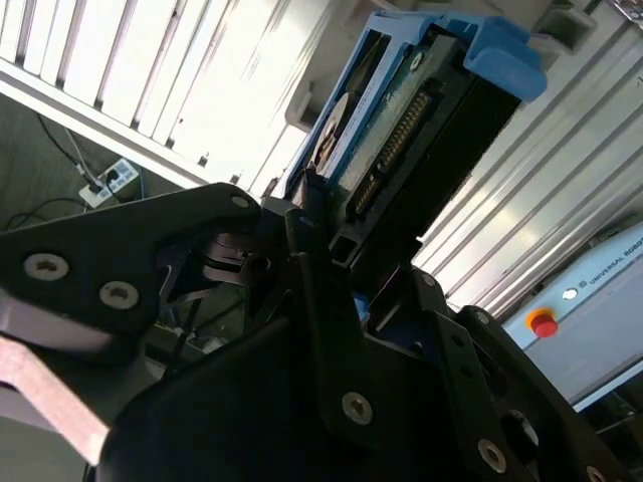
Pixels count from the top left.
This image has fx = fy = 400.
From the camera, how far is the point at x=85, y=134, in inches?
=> 17.0
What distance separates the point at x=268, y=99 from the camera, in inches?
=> 16.2
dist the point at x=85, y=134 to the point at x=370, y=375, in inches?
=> 18.4
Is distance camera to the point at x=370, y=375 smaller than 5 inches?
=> Yes
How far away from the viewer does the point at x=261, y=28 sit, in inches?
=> 14.8
